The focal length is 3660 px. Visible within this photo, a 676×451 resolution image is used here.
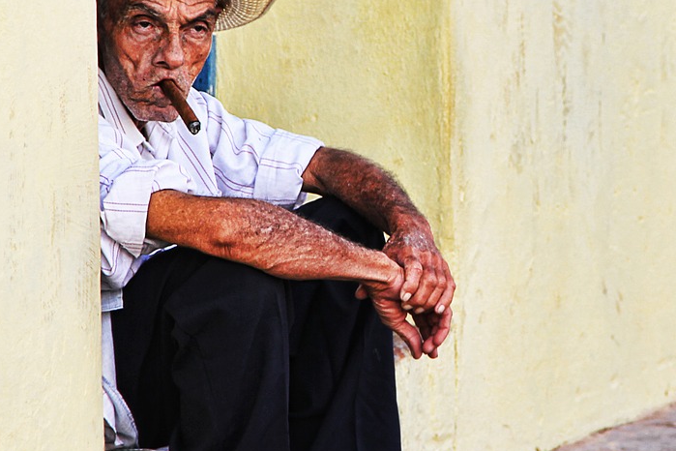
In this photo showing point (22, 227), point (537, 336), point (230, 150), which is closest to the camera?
point (22, 227)

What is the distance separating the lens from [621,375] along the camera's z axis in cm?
1011

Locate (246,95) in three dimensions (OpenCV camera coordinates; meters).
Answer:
(-0.23, -0.32, 9.01)

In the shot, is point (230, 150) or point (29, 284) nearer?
point (29, 284)

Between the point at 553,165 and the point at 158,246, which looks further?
the point at 553,165

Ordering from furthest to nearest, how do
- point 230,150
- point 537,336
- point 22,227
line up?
point 537,336 > point 230,150 > point 22,227

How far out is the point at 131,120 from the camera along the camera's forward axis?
7.31 m

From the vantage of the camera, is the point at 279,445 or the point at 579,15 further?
the point at 579,15

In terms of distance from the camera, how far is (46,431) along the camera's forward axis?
6423mm

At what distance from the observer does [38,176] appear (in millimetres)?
6337

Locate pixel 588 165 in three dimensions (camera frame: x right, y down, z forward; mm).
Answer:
(666, -158, 9730)

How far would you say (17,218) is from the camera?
20.5 feet

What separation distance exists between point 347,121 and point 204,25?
4.67 ft

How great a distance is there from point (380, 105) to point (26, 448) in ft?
8.49

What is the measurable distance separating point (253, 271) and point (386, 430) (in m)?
0.60

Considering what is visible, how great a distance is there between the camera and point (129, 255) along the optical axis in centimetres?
690

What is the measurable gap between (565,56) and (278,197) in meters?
1.76

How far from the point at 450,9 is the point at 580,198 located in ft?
4.18

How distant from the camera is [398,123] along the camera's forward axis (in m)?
8.70

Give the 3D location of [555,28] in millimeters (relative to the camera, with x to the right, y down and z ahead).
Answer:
(558, -505, 9378)

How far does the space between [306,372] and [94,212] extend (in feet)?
2.01

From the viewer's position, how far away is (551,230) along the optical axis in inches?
371

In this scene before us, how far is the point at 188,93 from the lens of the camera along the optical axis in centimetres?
742
